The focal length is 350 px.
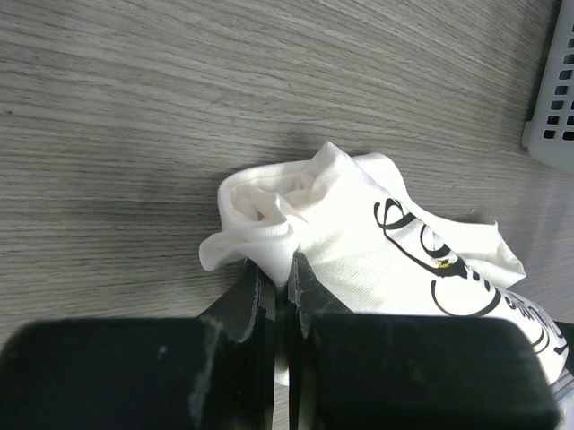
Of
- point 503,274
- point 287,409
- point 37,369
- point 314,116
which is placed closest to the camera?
point 37,369

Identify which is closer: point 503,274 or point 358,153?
point 358,153

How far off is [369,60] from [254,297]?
0.440 ft

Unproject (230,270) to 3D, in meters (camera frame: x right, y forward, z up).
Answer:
(-0.026, 0.157, -0.024)

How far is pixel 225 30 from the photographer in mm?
128

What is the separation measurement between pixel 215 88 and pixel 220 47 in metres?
0.015

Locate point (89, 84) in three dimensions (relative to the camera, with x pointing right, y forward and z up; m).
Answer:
(-0.062, 0.109, 0.041)

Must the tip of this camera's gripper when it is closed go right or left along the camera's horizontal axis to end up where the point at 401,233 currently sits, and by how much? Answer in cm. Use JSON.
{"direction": "right", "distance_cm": 5.8}

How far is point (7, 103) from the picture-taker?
0.326 ft

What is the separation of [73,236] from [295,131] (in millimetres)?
96

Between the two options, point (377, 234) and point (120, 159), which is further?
point (377, 234)

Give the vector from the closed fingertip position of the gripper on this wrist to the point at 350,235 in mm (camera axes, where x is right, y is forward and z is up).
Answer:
(31, 8, 10)

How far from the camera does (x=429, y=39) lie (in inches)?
7.49

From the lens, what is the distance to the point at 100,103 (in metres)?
0.112

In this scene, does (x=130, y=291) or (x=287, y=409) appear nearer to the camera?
(x=130, y=291)

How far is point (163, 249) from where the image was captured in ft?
0.449

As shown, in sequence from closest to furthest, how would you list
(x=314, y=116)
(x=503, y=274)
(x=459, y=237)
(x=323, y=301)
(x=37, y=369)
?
(x=37, y=369) → (x=323, y=301) → (x=314, y=116) → (x=459, y=237) → (x=503, y=274)

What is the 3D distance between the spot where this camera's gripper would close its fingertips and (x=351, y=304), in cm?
3.8

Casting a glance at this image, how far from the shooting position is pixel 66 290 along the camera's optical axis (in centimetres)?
12.1

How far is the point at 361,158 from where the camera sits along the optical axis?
0.577 feet

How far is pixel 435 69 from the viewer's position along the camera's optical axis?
7.86 inches

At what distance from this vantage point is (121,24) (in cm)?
10.9

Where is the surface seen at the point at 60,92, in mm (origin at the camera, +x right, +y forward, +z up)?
(-69, 105, 38)

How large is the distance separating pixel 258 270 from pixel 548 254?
409 millimetres

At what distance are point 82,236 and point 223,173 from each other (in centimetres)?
5.6

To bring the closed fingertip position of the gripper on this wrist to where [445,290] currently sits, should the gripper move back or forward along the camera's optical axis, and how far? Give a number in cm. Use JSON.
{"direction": "forward", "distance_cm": 3.3}

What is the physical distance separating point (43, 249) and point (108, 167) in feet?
0.110
